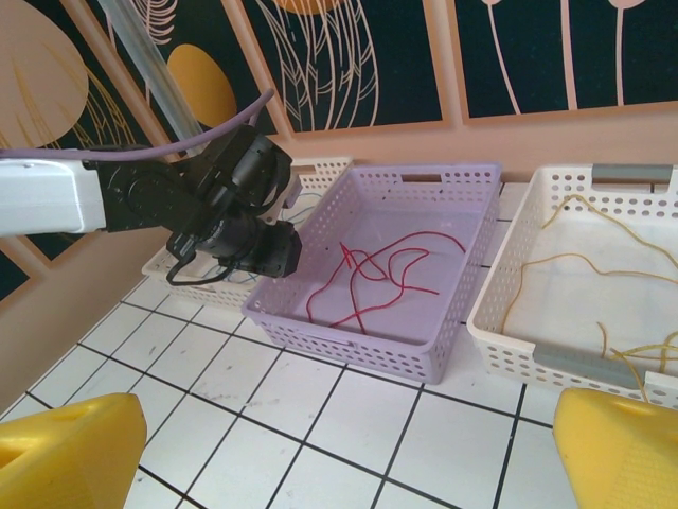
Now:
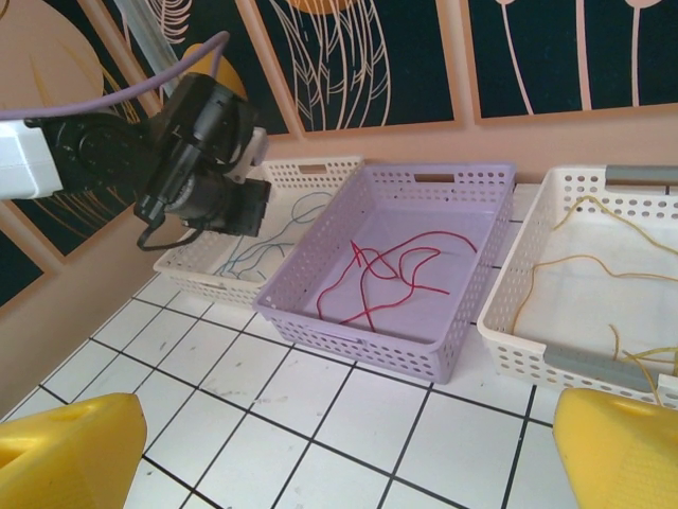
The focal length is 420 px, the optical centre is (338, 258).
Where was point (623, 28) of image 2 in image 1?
[607, 28]
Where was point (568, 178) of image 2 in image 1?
[555, 177]
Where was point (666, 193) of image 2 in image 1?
[651, 191]
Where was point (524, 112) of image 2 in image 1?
[512, 112]
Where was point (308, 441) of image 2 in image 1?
[300, 444]
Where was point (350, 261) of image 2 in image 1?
[339, 263]
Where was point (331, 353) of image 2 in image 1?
[322, 356]
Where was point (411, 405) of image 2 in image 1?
[403, 406]
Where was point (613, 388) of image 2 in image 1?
[602, 386]
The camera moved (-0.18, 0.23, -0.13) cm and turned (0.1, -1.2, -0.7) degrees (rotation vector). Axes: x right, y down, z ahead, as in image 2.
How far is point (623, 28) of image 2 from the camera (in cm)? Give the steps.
Match in image 1: (607, 28)
Lens distortion: small
With the camera's turn undone = (607, 28) rotated by (-0.1, 1.2, 0.7) degrees = (622, 29)
Shift in x = 622 − 623 = -1 px, too small to triangulate
Estimated depth ≈ 49.5 cm
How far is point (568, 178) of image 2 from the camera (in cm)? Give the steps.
Match in image 1: (555, 177)
Lens distortion: small
With the camera's turn undone = (555, 177) rotated by (-0.1, 1.2, 0.7) degrees = (567, 180)
Shift in y = 180 − 178 = 2 px, too small to triangulate
Estimated depth ≈ 54.1 cm
